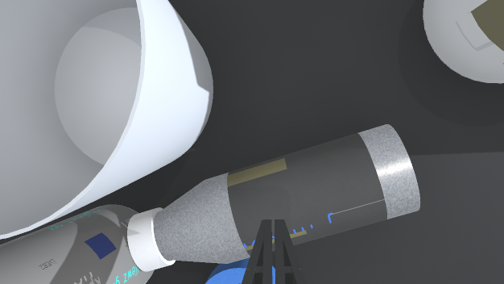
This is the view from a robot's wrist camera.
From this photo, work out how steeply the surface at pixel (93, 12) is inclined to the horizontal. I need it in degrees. 85
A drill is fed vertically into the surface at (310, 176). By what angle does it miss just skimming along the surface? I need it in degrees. 61
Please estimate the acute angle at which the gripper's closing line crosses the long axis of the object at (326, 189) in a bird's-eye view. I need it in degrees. 17
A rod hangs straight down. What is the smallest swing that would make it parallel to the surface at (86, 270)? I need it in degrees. 0
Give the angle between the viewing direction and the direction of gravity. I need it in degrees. 7
